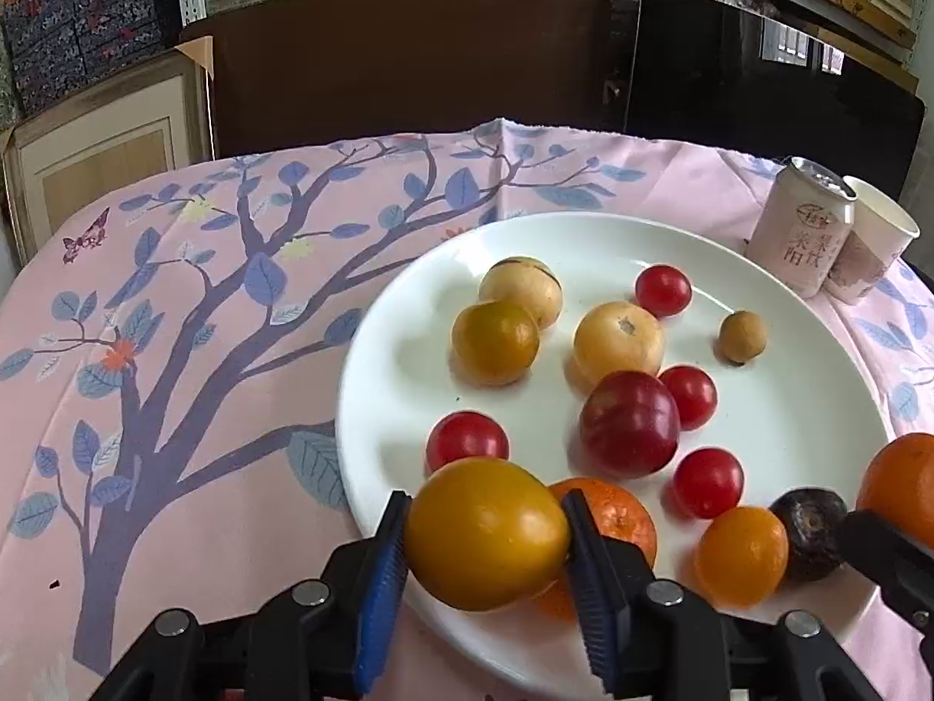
If I tell someone to run a cable straight from the camera to one object, which needs more cable, the dark wrinkled fruit @ [810, 533] or the yellow-orange fruit @ [487, 534]? Answer: The dark wrinkled fruit
If the yellow-orange fruit @ [487, 534] is struck on the side facing toward the dark wrinkled fruit @ [810, 533], which way does it get knocked from the camera's view, left or right? Answer: Left
If this photo were flipped left to right, would the yellow-orange fruit @ [487, 534] appear to the left or right of the dark wrinkled fruit @ [810, 533]? Answer: Right
